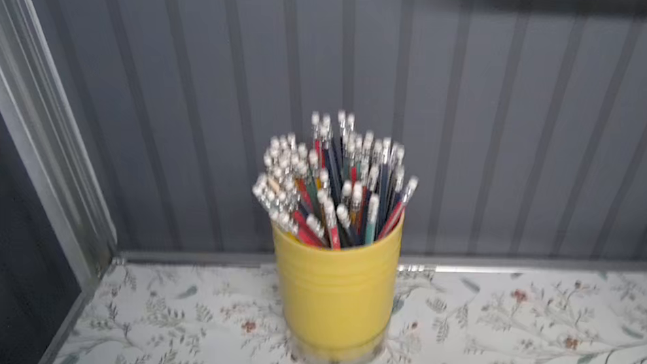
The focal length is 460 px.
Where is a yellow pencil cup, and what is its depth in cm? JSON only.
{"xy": [335, 286], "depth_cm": 37.0}
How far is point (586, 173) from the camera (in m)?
0.53
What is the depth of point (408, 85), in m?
0.46
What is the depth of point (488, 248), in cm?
59.1
